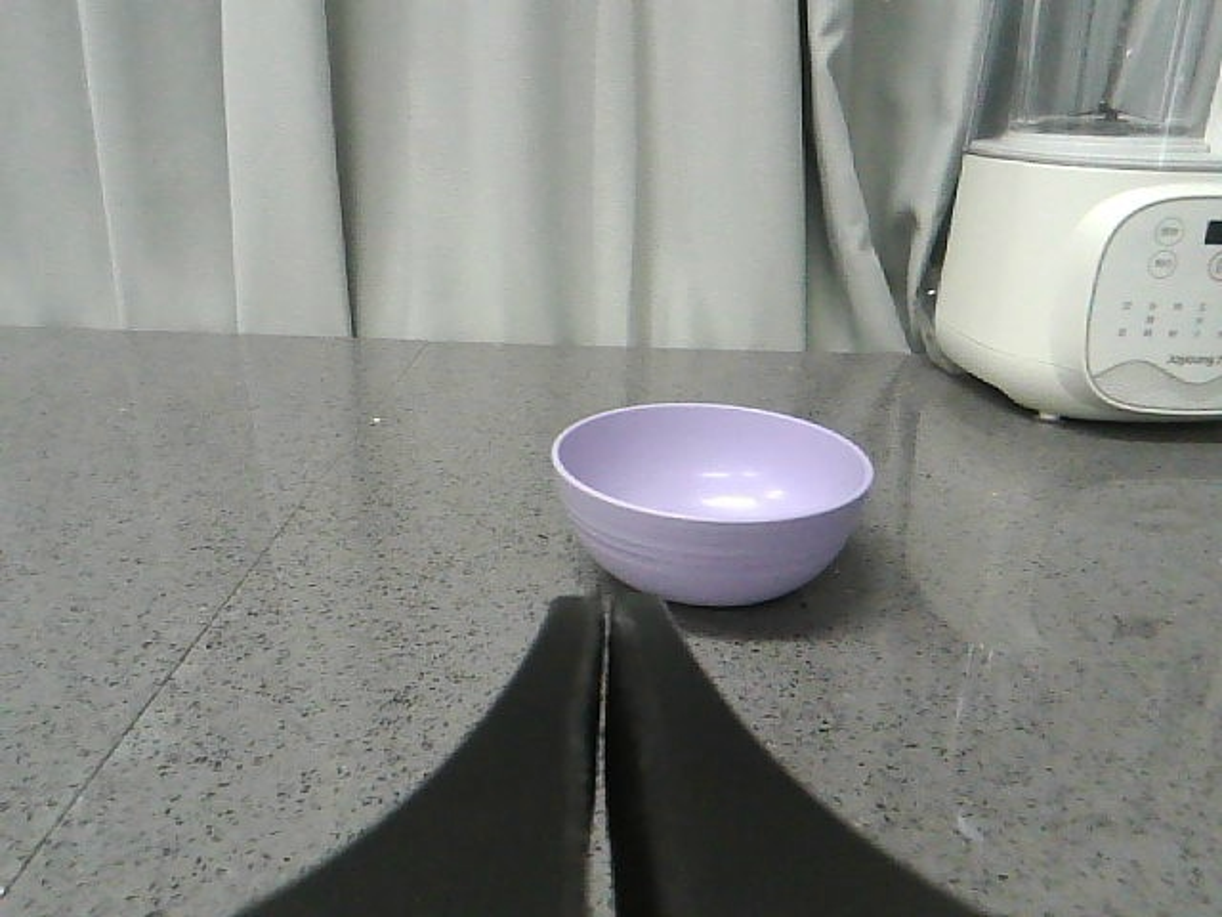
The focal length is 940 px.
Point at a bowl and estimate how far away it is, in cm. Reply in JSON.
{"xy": [770, 482], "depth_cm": 44.9}
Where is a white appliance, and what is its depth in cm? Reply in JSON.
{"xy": [1079, 295], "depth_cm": 57.6}
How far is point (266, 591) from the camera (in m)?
0.401
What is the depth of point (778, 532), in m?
0.344
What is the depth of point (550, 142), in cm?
75.6
